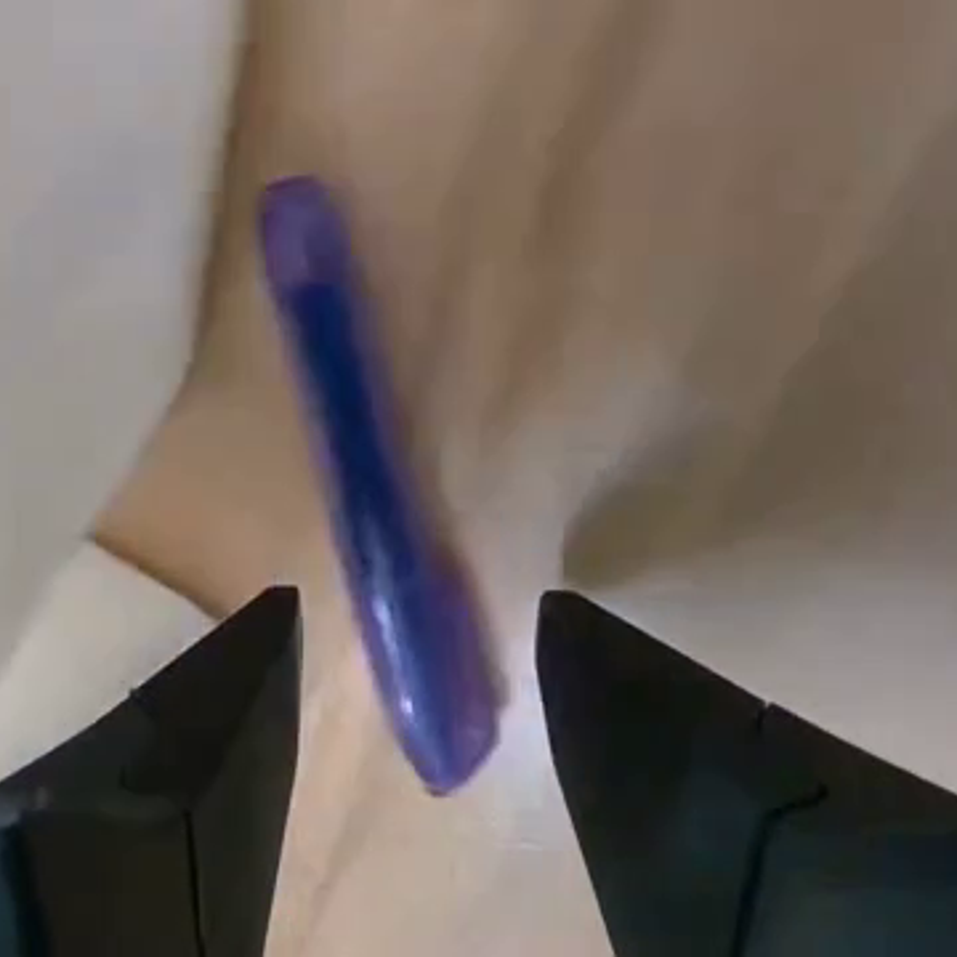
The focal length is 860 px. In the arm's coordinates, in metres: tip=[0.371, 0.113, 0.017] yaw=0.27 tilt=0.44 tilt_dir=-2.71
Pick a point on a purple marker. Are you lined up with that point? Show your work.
Purple marker: pixel (365, 477)
Spot straight below the gripper: (466, 593)
Offset right in the picture ≈ -0.013 m
Offset up in the picture ≈ 0.017 m
Picture right, in the arm's axes = (cos(yaw), sin(yaw)) = (cos(0.27), sin(0.27)) = (0.964, 0.267)
Picture up, in the arm's axes = (-sin(yaw), cos(yaw)) = (-0.267, 0.964)
Move = offset right · picture right + offset up · picture up = -0.013 · (0.964, 0.267) + 0.017 · (-0.267, 0.964) = (-0.017, 0.013) m
Target = tip + move = (0.371, 0.113) + (-0.017, 0.013) = (0.354, 0.126) m
Length of the move = √((-0.017)² + 0.013²) = 0.021 m
Lined up (within 0.02 m)? 0.021 ≥ 0.02, so no
